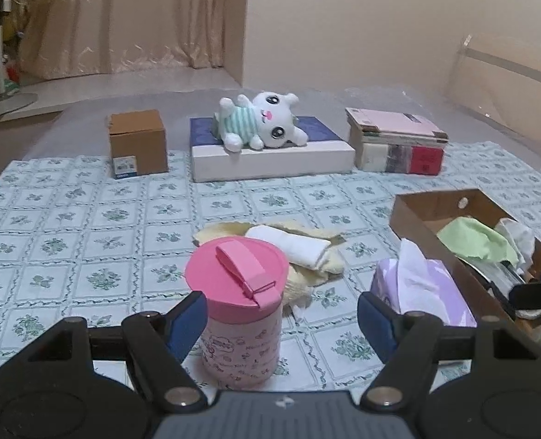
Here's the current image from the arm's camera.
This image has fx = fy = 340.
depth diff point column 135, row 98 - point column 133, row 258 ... 76 centimeters
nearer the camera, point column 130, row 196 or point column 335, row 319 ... point column 335, row 319
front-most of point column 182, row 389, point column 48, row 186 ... point column 182, row 389
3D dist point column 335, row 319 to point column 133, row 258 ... 30 centimeters
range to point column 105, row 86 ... 156 centimeters
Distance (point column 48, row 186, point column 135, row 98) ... 74 centimeters
